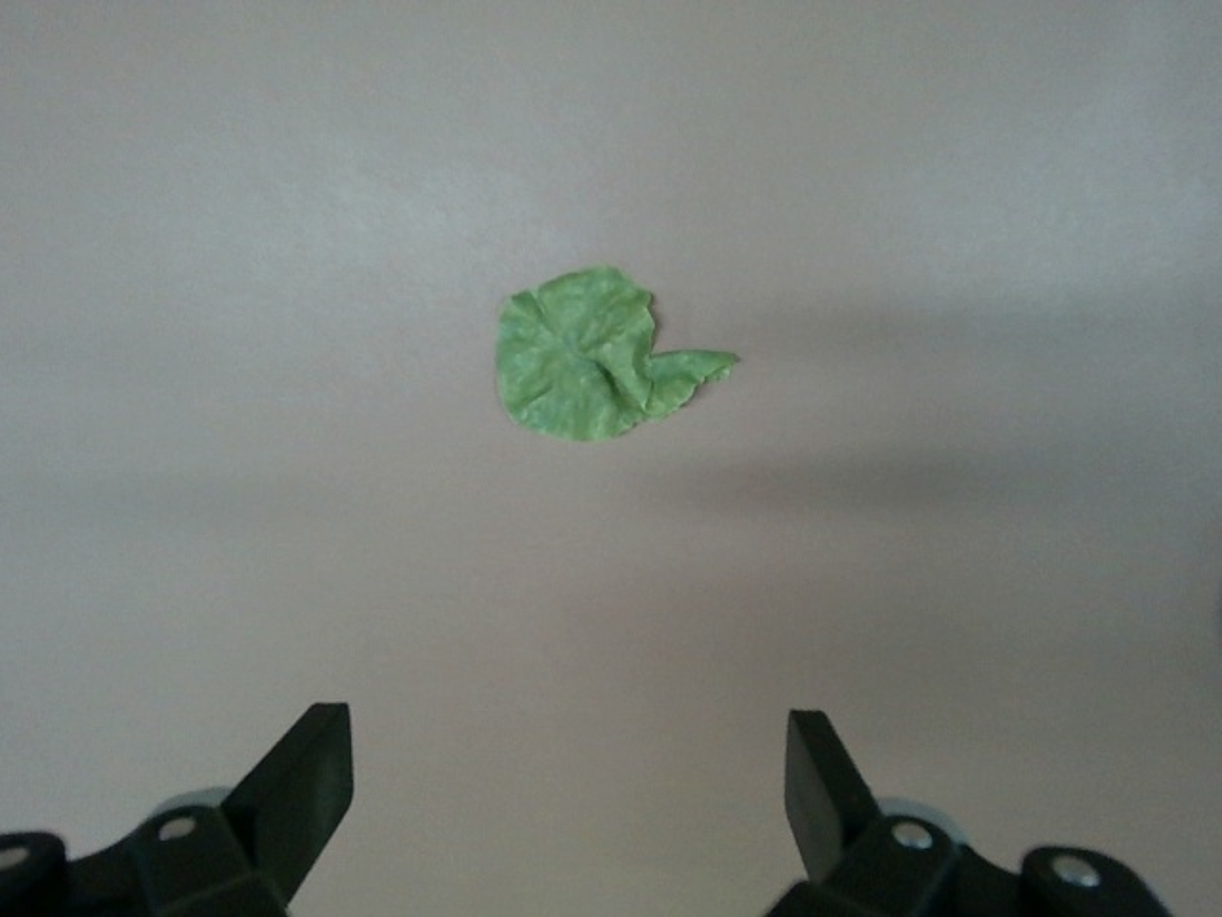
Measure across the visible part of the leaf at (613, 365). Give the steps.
Actual size ≈ 10.1 cm
Endpoints: (577, 272), (636, 423)
Size in the image = √((636 − 577)² + (423 − 272)²) = 162 px
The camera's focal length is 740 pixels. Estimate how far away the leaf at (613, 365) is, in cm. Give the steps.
Depth = focal length × actual size / size in the image = 740 × 10.1 / 162 = 46.1 cm
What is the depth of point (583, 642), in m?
0.52
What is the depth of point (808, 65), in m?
0.43
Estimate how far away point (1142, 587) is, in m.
0.49
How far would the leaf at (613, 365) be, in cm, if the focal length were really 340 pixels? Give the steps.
Depth = focal length × actual size / size in the image = 340 × 10.1 / 162 = 21.2 cm
